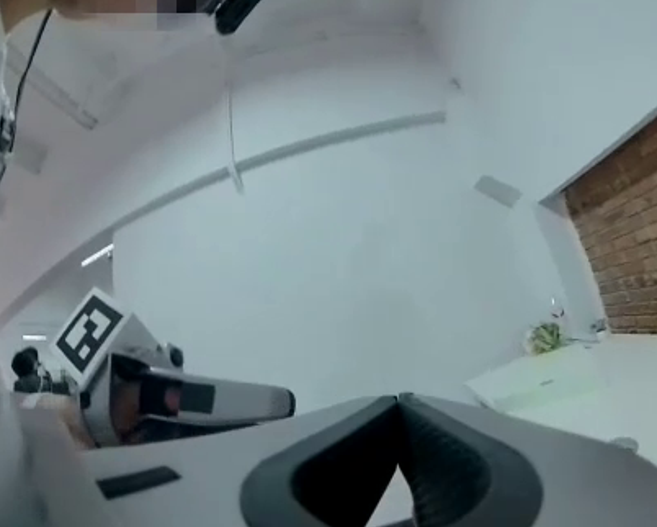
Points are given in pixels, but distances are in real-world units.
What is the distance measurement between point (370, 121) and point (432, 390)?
148.3 cm

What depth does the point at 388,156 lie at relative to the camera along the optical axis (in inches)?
52.41

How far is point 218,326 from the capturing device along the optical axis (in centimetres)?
126.1

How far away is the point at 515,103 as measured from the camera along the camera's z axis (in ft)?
2.845

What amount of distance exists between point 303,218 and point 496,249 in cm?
103.3

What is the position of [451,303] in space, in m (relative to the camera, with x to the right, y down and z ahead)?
(0.583, 0.193, 1.066)

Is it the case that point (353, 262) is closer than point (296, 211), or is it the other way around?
point (353, 262)

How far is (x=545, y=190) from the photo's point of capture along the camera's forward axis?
0.865m

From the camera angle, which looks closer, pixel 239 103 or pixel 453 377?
pixel 453 377

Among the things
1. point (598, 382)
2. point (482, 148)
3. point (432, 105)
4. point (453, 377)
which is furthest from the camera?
point (432, 105)

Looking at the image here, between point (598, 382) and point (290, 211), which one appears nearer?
point (598, 382)

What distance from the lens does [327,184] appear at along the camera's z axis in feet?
4.417

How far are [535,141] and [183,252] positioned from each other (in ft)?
6.372

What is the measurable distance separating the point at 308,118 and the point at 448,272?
120.8 centimetres

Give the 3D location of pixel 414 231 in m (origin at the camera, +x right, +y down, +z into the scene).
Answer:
(0.428, -0.166, 1.191)

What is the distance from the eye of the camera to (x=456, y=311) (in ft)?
3.447

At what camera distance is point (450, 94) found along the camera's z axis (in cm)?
130.3

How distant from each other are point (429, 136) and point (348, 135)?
48.4 centimetres

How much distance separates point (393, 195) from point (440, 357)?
2.831ft

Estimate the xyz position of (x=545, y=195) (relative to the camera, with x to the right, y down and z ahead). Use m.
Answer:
(1.016, -0.350, 0.877)

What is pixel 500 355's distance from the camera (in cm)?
94.9

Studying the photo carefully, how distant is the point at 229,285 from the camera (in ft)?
4.275

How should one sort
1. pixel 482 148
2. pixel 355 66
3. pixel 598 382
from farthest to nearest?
1. pixel 355 66
2. pixel 482 148
3. pixel 598 382
